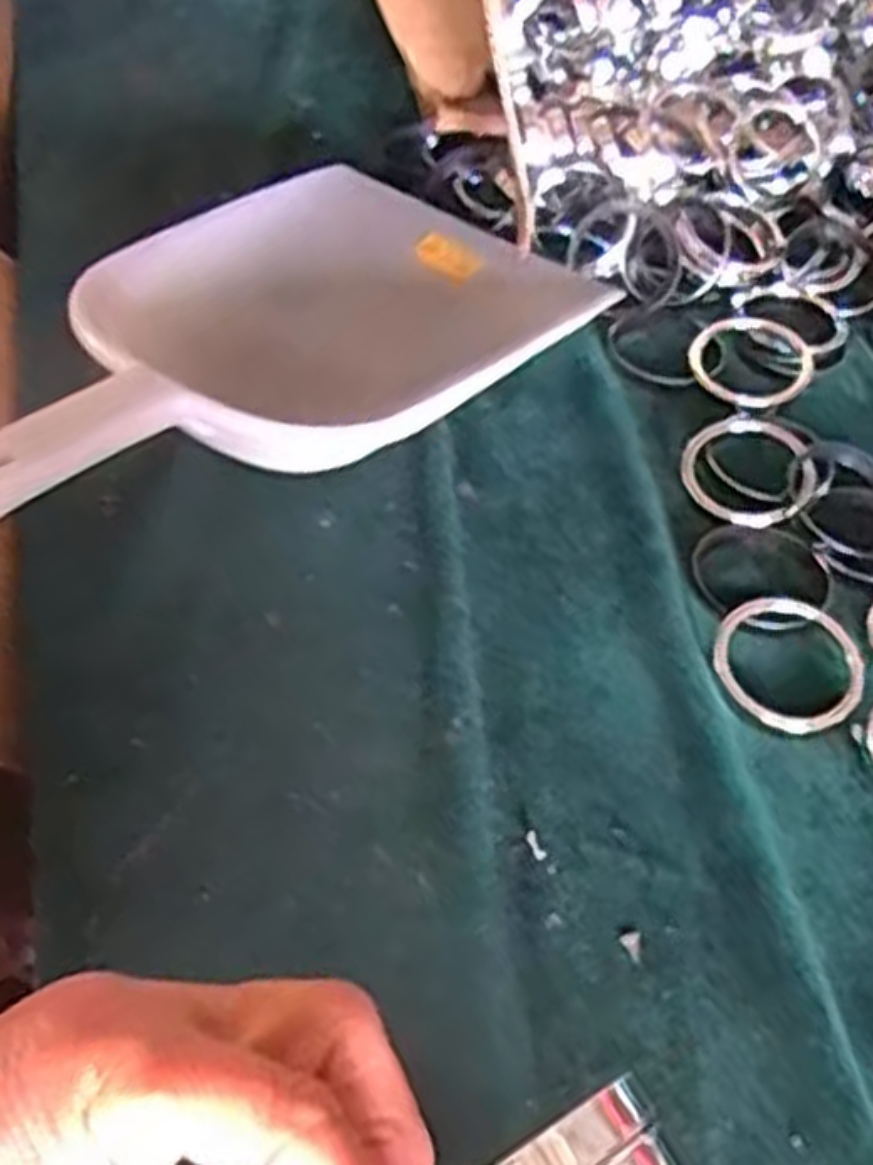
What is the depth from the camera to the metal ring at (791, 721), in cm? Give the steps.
Opposite edges: (712, 666), (864, 666)
Actual size parallel to the image plane ≈ 6.9 cm
Size in pixels = 864 - 712 = 152 px
Focal length ≈ 1180 px
Distance = focal length · actual size / size in pixels = 1180 · 6.9 / 152 = 53.6 cm
